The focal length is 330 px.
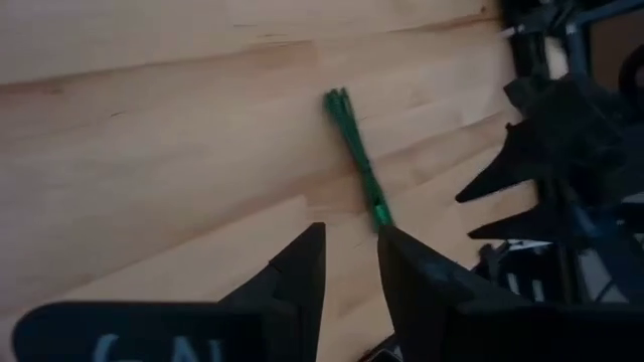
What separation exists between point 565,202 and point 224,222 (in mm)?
265

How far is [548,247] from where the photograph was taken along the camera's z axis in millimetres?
571

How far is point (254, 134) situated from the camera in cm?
28.9

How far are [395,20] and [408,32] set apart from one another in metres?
0.023

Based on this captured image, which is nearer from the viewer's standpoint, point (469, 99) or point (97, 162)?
point (97, 162)

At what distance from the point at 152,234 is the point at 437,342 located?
23.8cm

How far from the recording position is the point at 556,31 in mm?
579

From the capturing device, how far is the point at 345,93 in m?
0.330

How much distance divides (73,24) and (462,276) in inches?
11.04

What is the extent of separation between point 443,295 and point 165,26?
277mm

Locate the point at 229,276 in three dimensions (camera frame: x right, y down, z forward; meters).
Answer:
(-0.081, 0.079, 0.278)

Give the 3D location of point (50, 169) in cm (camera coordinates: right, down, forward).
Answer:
(-18.1, -1.0, 21.3)

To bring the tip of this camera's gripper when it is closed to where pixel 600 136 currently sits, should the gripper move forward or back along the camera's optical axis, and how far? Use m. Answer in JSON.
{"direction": "forward", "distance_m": 0.072}

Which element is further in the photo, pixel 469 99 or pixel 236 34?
pixel 469 99

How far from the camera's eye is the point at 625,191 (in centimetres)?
21.3

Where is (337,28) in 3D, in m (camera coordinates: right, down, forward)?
(0.014, -0.161, 0.337)

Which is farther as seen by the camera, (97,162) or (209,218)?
(209,218)

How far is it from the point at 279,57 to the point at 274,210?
0.142m

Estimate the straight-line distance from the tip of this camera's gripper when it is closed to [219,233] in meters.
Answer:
0.192

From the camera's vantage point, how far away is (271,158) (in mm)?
298

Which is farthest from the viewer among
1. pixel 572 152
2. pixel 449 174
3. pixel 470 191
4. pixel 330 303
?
pixel 449 174

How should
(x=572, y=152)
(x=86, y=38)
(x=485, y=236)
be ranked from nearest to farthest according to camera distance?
(x=572, y=152) < (x=86, y=38) < (x=485, y=236)

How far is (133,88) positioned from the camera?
9.38 inches

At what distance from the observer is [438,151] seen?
42.4 centimetres

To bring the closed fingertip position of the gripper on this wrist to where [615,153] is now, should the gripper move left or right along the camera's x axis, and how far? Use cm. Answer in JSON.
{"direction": "right", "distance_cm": 15.6}

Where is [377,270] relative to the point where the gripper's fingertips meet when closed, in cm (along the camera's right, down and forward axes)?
(5.1, 8.0, 26.0)

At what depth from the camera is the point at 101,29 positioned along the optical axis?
8.94 inches
